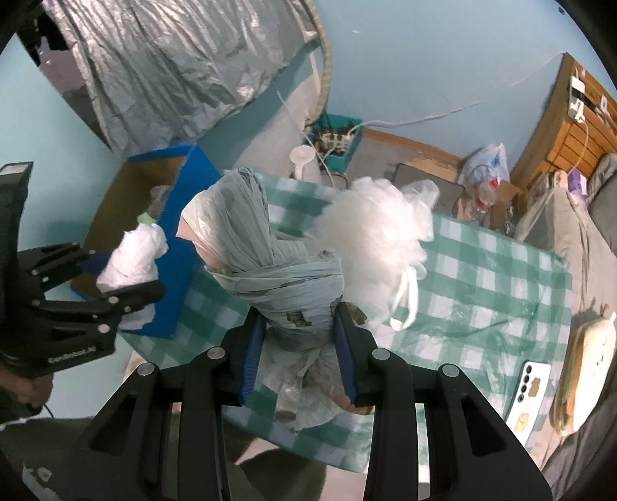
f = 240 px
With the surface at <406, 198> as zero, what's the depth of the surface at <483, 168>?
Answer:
60.5 cm.
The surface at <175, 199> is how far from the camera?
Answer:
31.0 cm.
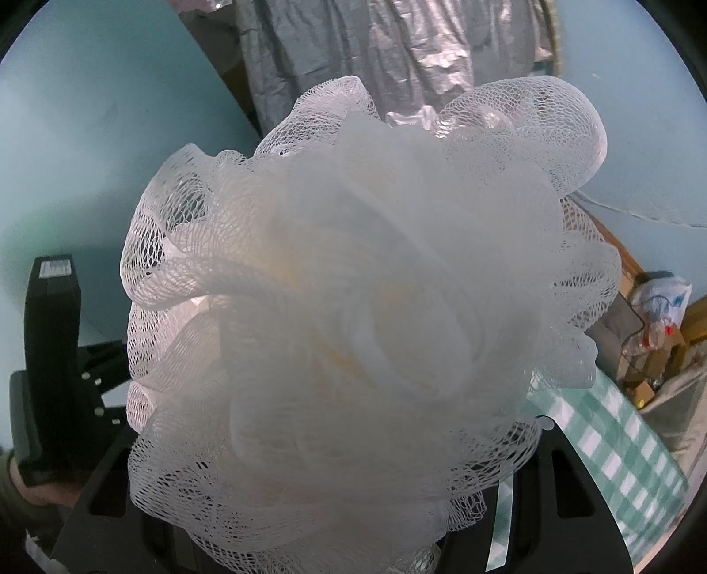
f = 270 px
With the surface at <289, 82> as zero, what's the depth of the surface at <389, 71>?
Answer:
6.3 cm.
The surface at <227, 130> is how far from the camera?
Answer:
25.7 cm.
